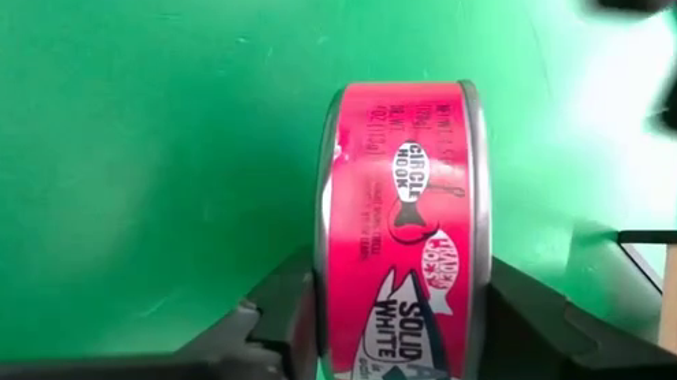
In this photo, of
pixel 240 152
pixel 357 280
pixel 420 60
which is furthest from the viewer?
pixel 420 60

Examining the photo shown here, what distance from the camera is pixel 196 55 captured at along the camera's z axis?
140mm

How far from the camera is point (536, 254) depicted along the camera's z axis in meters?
0.267

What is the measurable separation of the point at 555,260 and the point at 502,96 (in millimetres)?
112

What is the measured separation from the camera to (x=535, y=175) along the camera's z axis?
272 mm

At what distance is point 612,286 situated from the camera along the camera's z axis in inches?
13.28

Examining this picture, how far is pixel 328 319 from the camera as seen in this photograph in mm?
88

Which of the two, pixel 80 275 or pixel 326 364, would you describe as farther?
pixel 80 275

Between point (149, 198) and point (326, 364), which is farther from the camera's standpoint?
point (149, 198)

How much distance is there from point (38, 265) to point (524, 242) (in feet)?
0.774

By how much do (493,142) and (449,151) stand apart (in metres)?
0.169

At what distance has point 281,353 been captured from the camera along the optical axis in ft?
0.205

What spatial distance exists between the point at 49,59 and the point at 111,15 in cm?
2.1

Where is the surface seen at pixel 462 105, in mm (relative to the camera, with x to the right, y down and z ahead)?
(27, -18, 94)

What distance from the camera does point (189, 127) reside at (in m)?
0.137

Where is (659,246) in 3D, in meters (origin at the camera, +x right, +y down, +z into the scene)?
(0.295, 0.052, 0.401)

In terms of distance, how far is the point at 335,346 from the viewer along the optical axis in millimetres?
89
